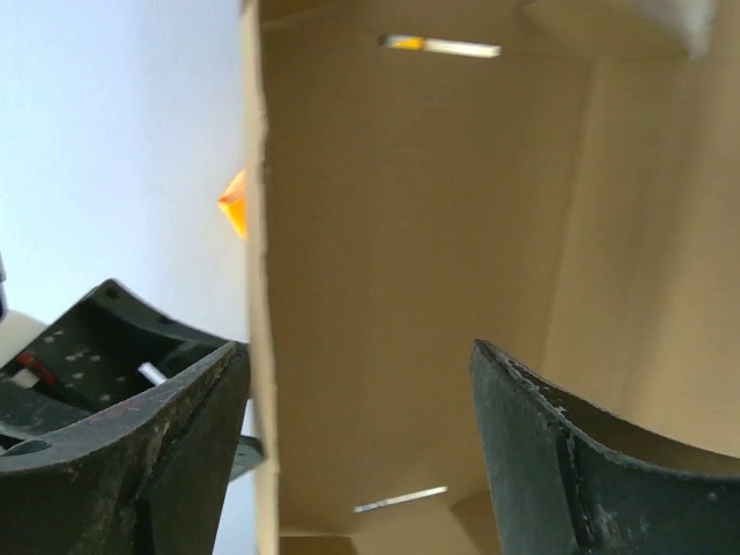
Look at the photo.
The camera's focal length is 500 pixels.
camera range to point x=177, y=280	72.4 cm
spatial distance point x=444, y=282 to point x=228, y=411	16.6 cm
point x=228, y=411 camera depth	12.5 cm
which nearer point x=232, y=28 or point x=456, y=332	Point x=456, y=332
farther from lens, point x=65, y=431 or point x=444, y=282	Point x=444, y=282
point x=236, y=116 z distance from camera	70.3 cm
